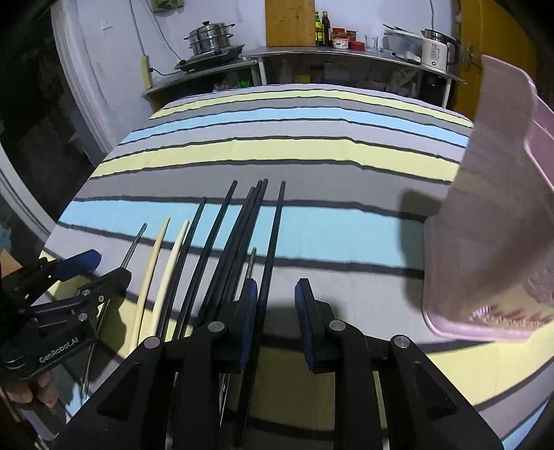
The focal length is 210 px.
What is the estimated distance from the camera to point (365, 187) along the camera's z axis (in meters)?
0.17

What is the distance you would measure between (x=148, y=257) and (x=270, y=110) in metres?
0.27

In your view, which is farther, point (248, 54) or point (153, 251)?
point (248, 54)

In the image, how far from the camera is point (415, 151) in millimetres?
198

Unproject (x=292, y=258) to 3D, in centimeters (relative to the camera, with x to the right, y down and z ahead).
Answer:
(1.2, 1.7, 14.1)

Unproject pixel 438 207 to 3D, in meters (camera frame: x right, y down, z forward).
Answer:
(0.147, -0.022, 0.149)

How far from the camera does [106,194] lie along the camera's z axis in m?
0.23

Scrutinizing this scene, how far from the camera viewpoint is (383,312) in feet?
0.36

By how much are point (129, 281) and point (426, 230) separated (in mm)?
245

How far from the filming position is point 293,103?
301 millimetres

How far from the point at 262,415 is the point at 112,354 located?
121 millimetres

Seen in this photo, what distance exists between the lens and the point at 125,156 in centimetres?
28.7

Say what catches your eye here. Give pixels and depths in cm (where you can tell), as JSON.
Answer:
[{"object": "metal counter", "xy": [323, 50]}, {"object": "wooden cutting board", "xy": [290, 20]}, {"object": "kettle", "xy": [436, 51]}, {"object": "pink utensil holder", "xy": [491, 222]}, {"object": "striped tablecloth", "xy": [294, 152], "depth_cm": 20.9}, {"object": "steamer pot", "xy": [211, 37]}]

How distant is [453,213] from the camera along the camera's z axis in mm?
99

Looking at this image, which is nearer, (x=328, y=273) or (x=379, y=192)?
(x=328, y=273)

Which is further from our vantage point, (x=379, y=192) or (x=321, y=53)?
(x=321, y=53)

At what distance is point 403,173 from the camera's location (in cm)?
17.7

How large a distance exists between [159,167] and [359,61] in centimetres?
138.4
